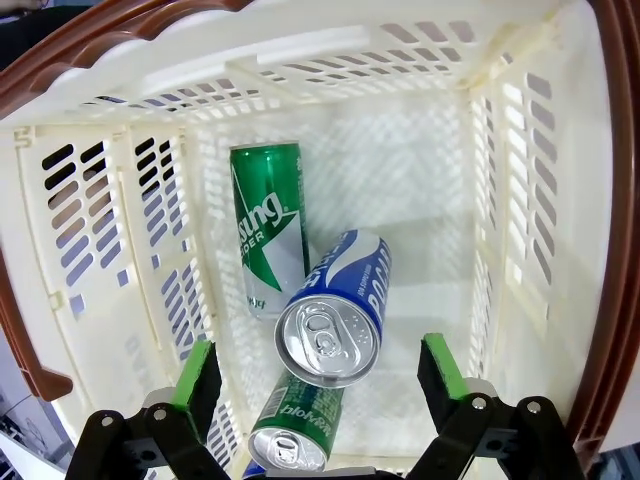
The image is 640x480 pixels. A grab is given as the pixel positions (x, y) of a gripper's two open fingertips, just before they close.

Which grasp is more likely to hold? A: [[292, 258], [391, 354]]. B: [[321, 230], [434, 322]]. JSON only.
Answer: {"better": "A", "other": "slips"}

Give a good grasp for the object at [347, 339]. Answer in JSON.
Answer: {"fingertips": [[275, 290], [399, 336]]}

